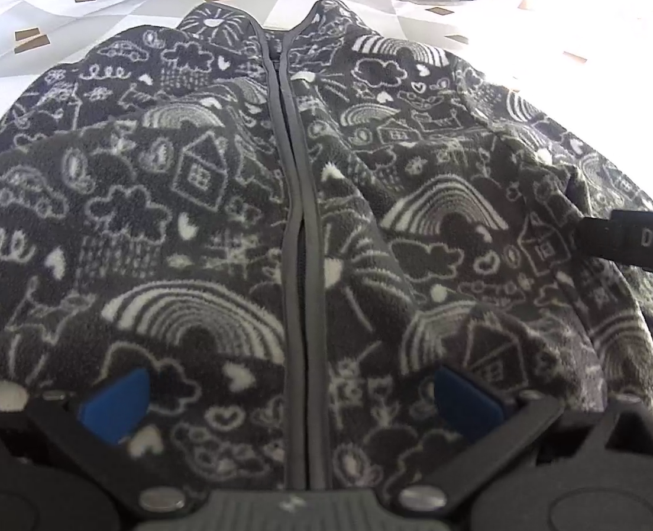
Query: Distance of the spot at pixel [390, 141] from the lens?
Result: 10 in
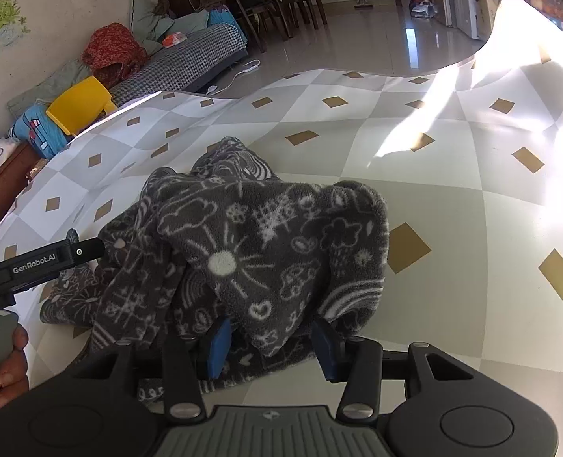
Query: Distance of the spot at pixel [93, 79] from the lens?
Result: 36 in
